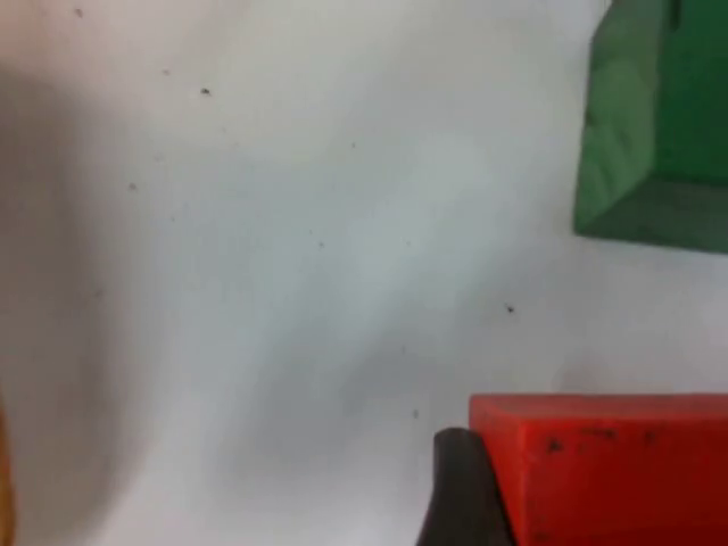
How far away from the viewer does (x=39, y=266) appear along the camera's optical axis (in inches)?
6.51

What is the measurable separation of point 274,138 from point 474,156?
0.05 meters

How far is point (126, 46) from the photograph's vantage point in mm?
170

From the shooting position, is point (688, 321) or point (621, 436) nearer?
point (621, 436)

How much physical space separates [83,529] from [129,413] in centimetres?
2.8

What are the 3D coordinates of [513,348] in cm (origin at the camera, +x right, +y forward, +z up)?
(3.5, 16.1, -1.3)

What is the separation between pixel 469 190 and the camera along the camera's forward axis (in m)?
0.17

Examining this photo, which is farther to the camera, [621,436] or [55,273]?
[55,273]

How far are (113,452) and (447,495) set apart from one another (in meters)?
0.10

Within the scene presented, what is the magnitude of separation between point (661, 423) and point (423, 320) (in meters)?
0.08

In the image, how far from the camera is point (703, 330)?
0.16 metres

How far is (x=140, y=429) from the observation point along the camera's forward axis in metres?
0.16

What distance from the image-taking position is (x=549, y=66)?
0.17m

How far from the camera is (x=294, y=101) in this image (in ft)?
0.55

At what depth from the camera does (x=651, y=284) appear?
0.531 ft

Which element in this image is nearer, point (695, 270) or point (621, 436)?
point (621, 436)

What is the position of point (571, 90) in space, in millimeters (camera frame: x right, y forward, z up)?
(50, 166, 48)

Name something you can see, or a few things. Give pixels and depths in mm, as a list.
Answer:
- green cube (659, 125): 114 mm
- red cube (603, 466): 84 mm
